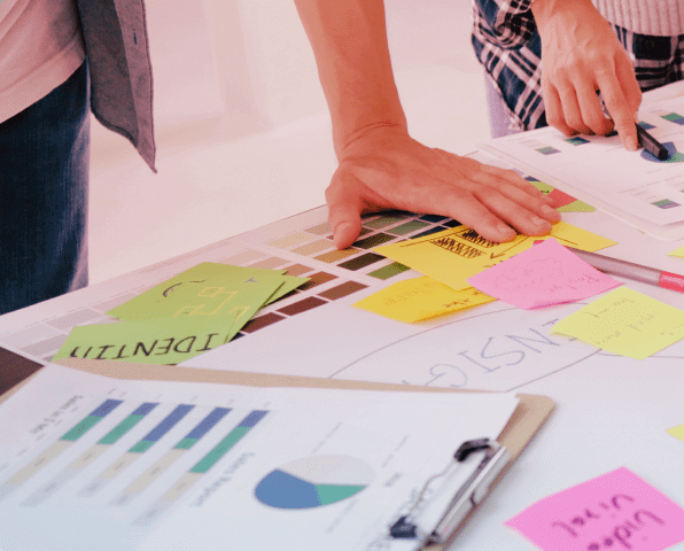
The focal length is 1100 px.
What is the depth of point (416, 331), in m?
0.543
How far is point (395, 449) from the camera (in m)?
0.437
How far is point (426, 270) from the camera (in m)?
0.604
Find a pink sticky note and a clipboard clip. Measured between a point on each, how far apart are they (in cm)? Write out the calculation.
Pink sticky note: pixel (543, 278), depth ≈ 57.8 cm
Clipboard clip: pixel (463, 494), depth ≈ 41.0 cm
Offset across the image ≈ 10.1 cm
Depth offset = 57.8 - 41.0 = 16.8 cm
Total distance = √(offset across the image² + depth offset²) = √(10.1² + 16.8²) = 19.6 cm
